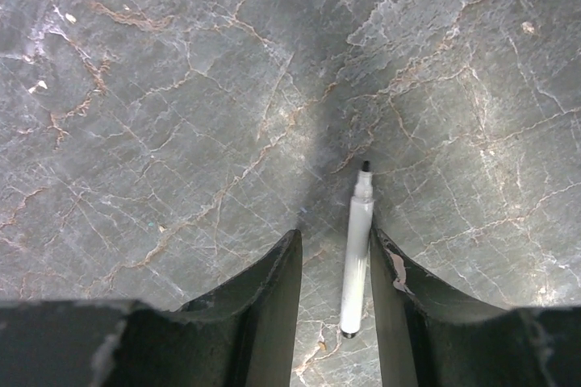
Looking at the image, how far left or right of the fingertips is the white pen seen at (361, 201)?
right 1.1 cm
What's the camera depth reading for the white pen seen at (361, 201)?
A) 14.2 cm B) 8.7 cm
A
